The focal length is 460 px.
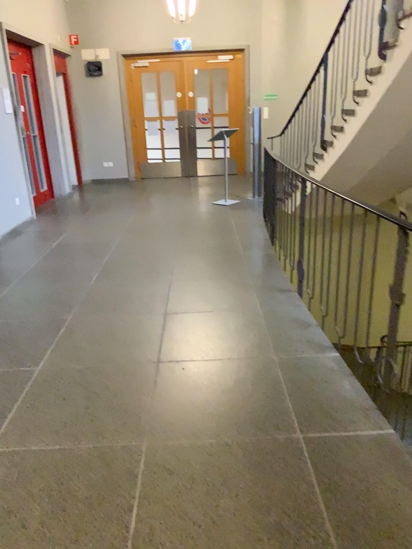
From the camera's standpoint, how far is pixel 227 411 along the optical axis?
87.0 inches

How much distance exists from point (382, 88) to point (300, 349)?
2.29 metres

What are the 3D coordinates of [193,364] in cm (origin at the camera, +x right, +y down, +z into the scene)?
(-7, 56, 264)

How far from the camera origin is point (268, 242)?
4930mm

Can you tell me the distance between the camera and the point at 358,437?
2006mm

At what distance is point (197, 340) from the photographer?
9.55 feet

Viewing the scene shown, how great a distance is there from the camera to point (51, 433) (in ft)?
6.90

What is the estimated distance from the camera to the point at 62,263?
14.6 ft

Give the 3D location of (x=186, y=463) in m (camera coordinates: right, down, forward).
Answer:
(-0.08, 0.81, 1.89)

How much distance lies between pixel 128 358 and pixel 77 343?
1.38ft

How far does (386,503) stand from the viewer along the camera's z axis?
65.6 inches

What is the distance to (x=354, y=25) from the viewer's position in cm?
418

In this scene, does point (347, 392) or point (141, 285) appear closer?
point (347, 392)

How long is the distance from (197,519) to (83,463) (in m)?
0.56

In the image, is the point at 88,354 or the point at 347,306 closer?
the point at 347,306

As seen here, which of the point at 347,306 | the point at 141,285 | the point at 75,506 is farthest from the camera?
the point at 141,285

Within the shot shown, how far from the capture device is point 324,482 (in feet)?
5.81

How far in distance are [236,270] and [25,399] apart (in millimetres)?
2252

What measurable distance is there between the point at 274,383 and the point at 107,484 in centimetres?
101

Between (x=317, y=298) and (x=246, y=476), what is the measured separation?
1.58 m

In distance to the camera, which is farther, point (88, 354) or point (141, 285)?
point (141, 285)

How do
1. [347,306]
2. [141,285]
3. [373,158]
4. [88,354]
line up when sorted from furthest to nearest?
1. [373,158]
2. [141,285]
3. [88,354]
4. [347,306]

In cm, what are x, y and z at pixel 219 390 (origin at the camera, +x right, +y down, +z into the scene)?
(7, 64, 239)
